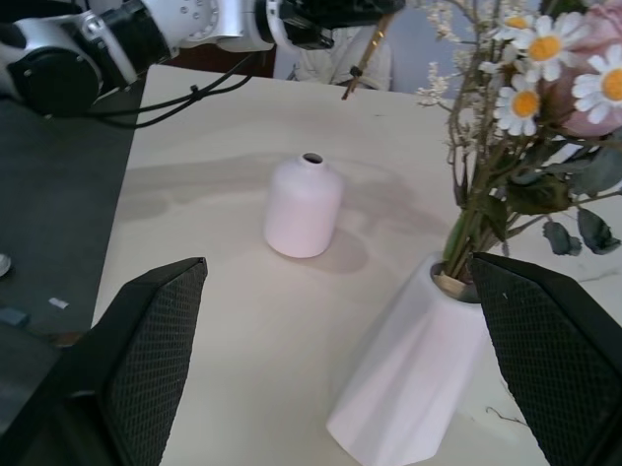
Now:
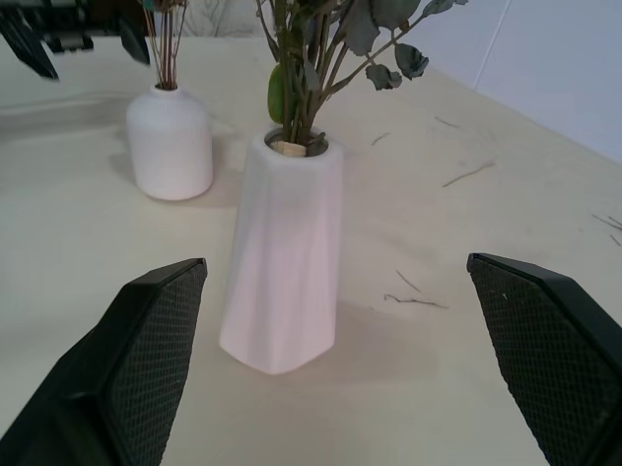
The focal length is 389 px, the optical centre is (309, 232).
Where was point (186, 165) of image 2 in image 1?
[312, 229]
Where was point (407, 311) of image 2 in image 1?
[509, 432]
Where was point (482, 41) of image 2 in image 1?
hidden
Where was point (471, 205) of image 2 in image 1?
hidden
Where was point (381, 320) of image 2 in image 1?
[482, 436]
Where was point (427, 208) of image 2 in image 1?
hidden
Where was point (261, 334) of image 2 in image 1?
[373, 433]
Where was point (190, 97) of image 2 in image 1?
[332, 170]
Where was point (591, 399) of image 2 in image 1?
on the gripper
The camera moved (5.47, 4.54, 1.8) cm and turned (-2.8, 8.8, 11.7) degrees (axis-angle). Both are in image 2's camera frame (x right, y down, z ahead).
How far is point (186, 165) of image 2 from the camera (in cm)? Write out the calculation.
Match in image 1: (312, 229)
Lens distortion: small
With the camera's turn undone = (312, 229) rotated by (2.8, -8.8, -11.7) degrees = (250, 216)
Parallax in x = 250 - 186 = 64 px
Pixels from centre = 250 - 309 = -59 px
Depth = (focal length * move right - pixels from centre * move ahead) / parallax = (389 * 5.47 - (-59) * 1.8) / 64 = (2127.83 - (-106.2)) / 64 = 2234.03 / 64 = 34.9 cm
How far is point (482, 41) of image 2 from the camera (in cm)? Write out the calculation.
Match in image 1: hidden, so can't triangulate
Depth by eye: about 71.2 cm
